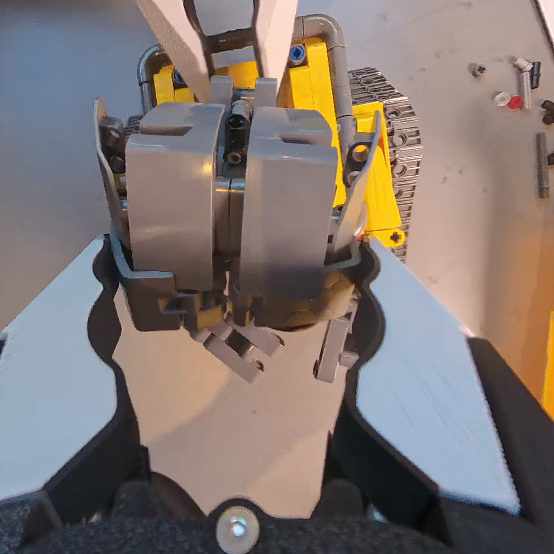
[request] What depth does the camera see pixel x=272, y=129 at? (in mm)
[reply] 112
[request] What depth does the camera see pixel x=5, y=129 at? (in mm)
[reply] 278
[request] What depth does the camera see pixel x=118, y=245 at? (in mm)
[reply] 118
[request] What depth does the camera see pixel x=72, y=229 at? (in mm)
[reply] 281
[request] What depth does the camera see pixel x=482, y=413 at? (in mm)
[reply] 76
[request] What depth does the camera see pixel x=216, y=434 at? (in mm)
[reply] 286
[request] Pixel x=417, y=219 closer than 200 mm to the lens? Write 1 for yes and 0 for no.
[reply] 0
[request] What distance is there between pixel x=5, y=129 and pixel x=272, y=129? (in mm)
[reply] 271
